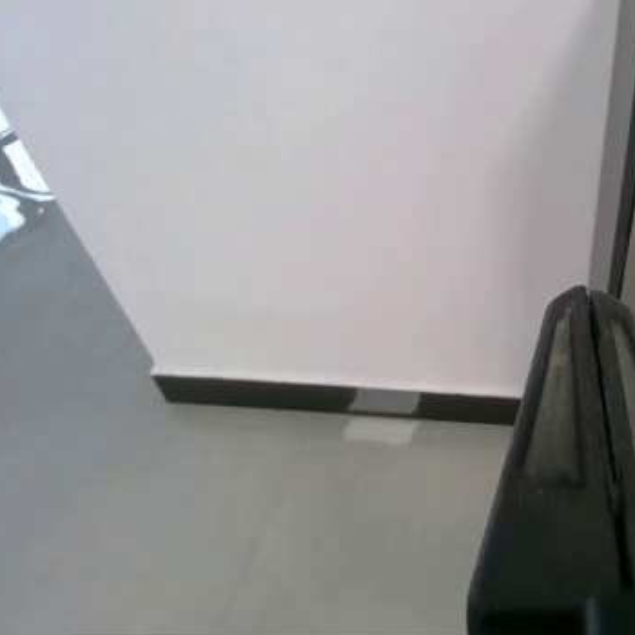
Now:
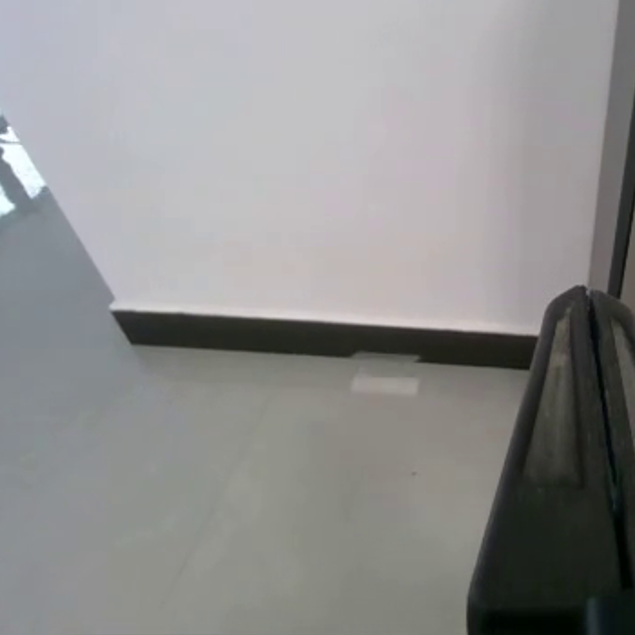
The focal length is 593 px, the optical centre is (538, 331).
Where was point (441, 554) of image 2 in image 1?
[446, 604]
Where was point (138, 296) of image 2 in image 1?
[175, 361]
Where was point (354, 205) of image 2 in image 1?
[369, 293]
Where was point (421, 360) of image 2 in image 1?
[424, 417]
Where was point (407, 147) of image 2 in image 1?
[417, 249]
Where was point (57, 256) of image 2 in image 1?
[92, 311]
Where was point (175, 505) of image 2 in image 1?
[210, 557]
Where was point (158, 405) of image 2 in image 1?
[192, 461]
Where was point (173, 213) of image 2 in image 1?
[207, 297]
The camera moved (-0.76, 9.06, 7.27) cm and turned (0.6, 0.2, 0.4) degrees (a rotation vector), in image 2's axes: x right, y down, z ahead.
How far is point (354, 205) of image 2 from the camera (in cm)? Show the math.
Same point in image 1: (369, 293)
Lens distortion: small
Without the rotation = (369, 293) rotated by (-0.6, -0.2, -0.4) degrees = (367, 300)
Parallax in y = 300 - 205 = 95 px
Pixels from centre = 300 - 331 = -31 px
Depth = (focal length * move down - pixels from centre * move ahead) / parallax = (593 * 9.06 - (-31) * 7.27) / 95 = (5372.58 - (-225.37)) / 95 = 5597.95 / 95 = 58.9 cm
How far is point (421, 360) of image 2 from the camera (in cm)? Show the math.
Same point in image 1: (424, 417)
Lens distortion: small
Without the rotation = (424, 417) rotated by (-0.6, -0.2, -0.4) degrees = (422, 424)
Parallax in y = 424 - 360 = 64 px
Pixels from centre = 424 - 331 = 93 px
Depth = (focal length * move down - pixels from centre * move ahead) / parallax = (593 * 9.06 - 93 * 7.27) / 64 = (5372.58 - 676.11) / 64 = 4696.47 / 64 = 73.4 cm
